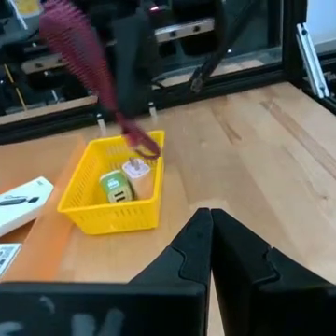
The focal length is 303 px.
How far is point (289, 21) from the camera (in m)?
0.576
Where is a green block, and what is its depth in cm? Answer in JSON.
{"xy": [116, 186], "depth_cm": 38.1}
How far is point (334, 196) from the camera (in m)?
0.354
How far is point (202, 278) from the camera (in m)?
0.060
